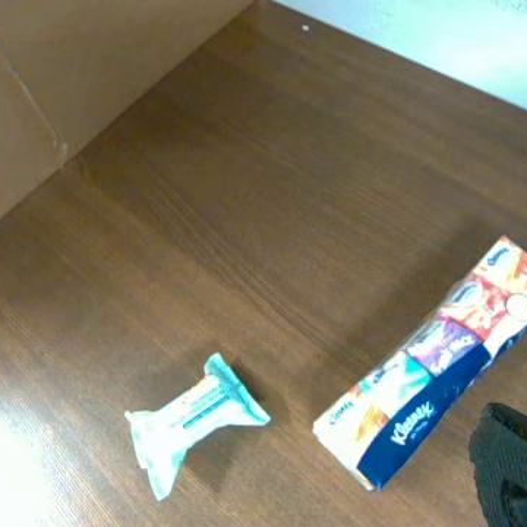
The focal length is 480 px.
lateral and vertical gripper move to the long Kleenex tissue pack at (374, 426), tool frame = right 11.2 cm, then down 22.8 cm
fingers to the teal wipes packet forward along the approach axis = 26.5 cm
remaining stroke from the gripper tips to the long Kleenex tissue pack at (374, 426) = 23.0 cm
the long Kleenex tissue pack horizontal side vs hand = right
